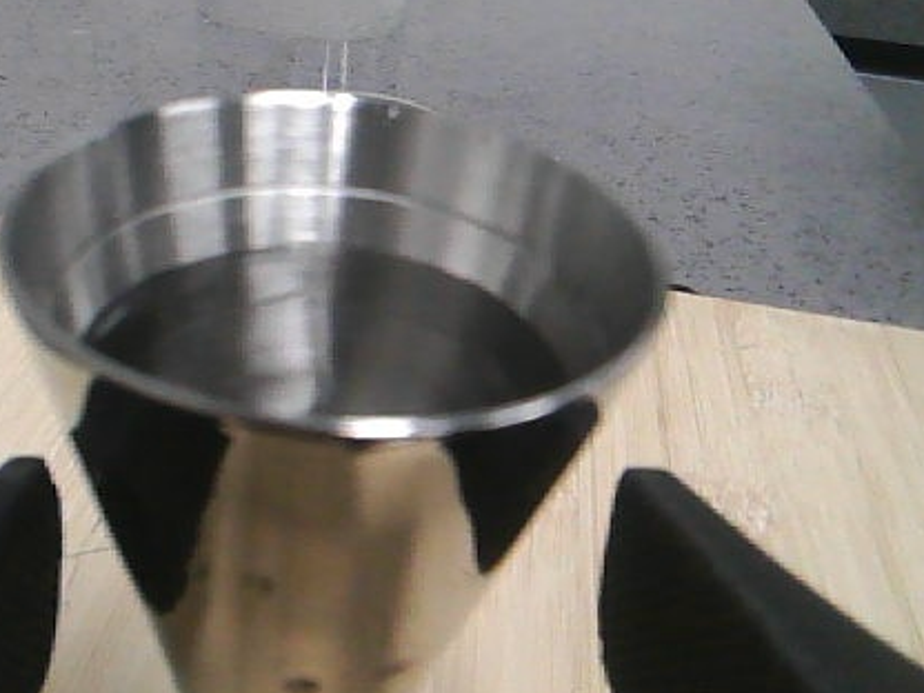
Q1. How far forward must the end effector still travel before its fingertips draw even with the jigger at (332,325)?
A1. 18 mm

